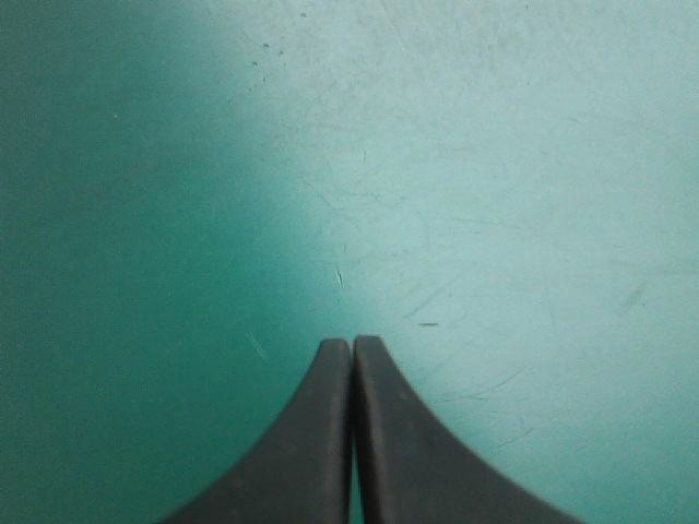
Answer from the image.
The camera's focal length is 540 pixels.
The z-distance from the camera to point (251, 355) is 270 millimeters.
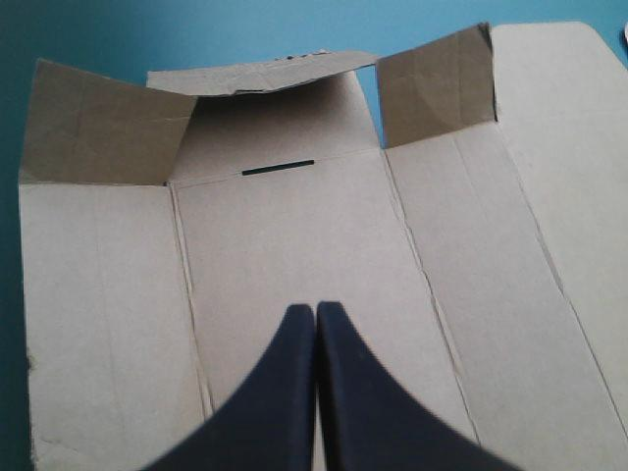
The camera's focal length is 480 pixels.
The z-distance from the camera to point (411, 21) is 468 millimeters.
